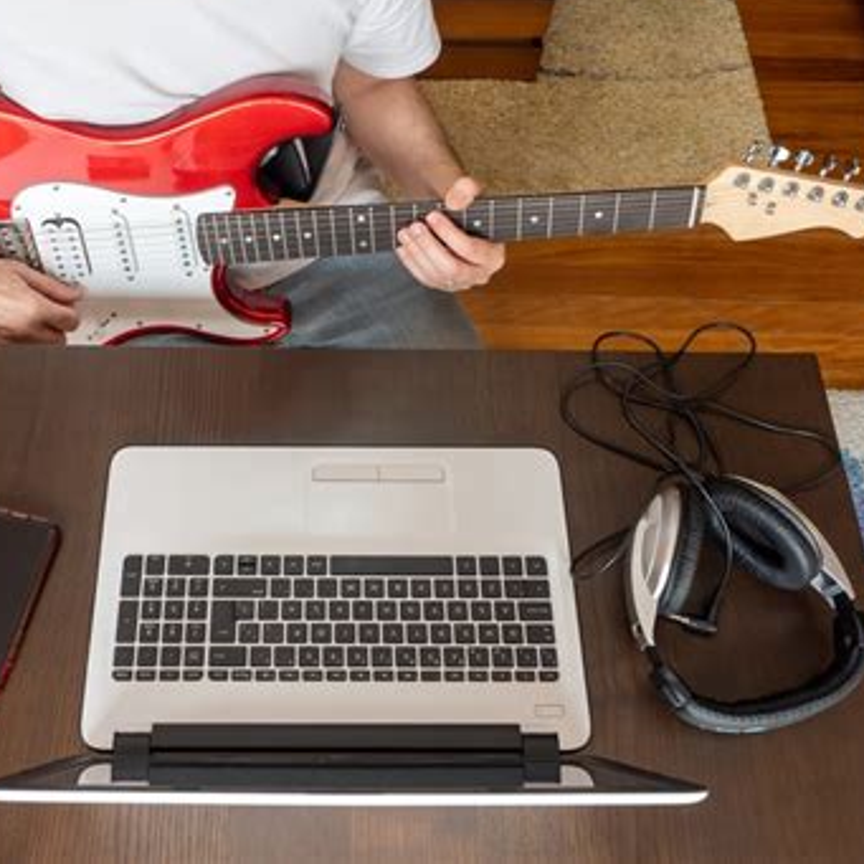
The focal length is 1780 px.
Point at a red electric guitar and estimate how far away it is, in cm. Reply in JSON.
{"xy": [221, 209], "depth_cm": 176.0}
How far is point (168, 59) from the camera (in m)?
1.671
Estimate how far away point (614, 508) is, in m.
1.444
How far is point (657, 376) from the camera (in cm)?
151.8
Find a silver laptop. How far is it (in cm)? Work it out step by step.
Location: (335, 634)
Opposite edges: (92, 629), (578, 644)
Apparent size = sqrt((578 - 92)^2 + (644 - 629)^2) = 486 px
Actual size: about 37.7 cm
Depth = focal length * actual size / apparent size = 1780 * 37.7 / 486 = 138.1 cm
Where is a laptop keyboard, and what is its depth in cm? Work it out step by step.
Location: (335, 616)
Opposite edges: (117, 622), (553, 627)
Apparent size = sqrt((553 - 117)^2 + (627 - 622)^2) = 436 px
Actual size: about 33.9 cm
Depth = focal length * actual size / apparent size = 1780 * 33.9 / 436 = 138.4 cm
